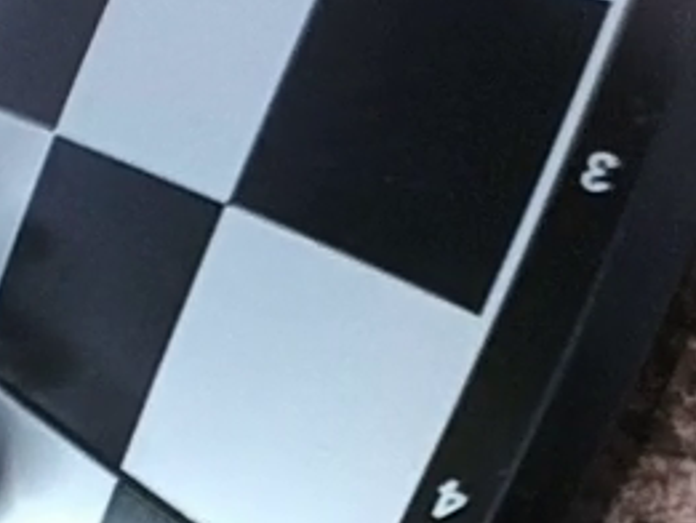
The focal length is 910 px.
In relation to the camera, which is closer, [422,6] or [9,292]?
[422,6]

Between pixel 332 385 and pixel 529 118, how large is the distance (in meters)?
0.03

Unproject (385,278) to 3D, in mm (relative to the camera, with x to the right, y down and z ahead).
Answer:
(3, 2, 86)

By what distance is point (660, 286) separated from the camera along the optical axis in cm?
7.6

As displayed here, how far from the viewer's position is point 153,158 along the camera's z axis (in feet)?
0.34

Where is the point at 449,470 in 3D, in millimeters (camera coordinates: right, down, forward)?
(9, 18, 79)

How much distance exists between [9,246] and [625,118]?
78mm

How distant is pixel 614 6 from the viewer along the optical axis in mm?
79

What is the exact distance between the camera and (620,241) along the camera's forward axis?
75 millimetres

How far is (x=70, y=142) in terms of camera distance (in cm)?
11.1

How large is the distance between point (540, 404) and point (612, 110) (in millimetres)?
26

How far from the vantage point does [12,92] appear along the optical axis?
12.0cm

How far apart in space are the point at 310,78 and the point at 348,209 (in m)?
0.01

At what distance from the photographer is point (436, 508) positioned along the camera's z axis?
3.10 inches

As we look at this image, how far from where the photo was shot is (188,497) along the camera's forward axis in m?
0.09

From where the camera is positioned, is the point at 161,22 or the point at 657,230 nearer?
the point at 657,230

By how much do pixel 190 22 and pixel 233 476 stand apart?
0.172 ft

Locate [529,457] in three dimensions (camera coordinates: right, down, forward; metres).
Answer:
(0.016, 0.016, 0.076)

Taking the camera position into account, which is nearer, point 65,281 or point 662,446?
point 662,446

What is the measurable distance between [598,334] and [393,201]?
0.077 feet

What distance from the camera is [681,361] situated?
0.284 feet
